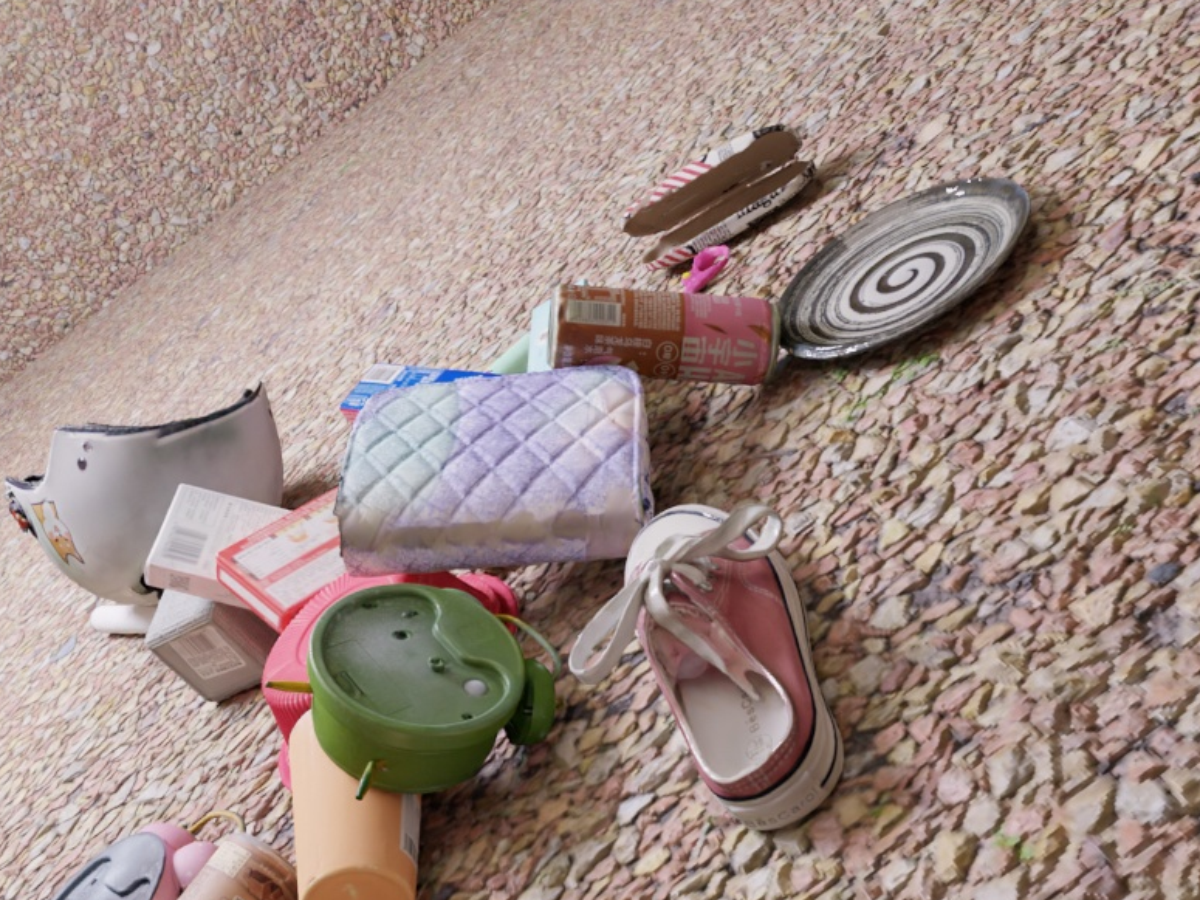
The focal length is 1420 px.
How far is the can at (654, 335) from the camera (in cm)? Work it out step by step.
Opposite edges: (532, 326), (778, 342)
Actual size across the line of sight ≈ 16.1 cm
Size in the image = √((778 - 532)² + (342 - 326)²) = 247 px
Distance = focal length × actual size / size in the image = 1420 × 16.1 / 247 = 92.6 cm
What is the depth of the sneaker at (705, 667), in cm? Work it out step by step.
Opposite edges: (625, 561), (843, 754)
Actual size across the line of sight ≈ 14.4 cm
Size in the image = √((843 - 625)² + (754 - 561)²) = 291 px
Distance = focal length × actual size / size in the image = 1420 × 14.4 / 291 = 70.3 cm
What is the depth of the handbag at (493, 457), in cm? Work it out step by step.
Opposite edges: (336, 489), (650, 465)
Actual size across the line of sight ≈ 19.8 cm
Size in the image = √((650 - 336)² + (489 - 465)²) = 315 px
Distance = focal length × actual size / size in the image = 1420 × 19.8 / 315 = 89.3 cm
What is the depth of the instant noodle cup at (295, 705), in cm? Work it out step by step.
Opposite edges: (277, 773), (514, 594)
Actual size across the line of sight ≈ 19.2 cm
Size in the image = √((514 - 277)² + (773 - 594)²) = 297 px
Distance = focal length × actual size / size in the image = 1420 × 19.2 / 297 = 91.8 cm
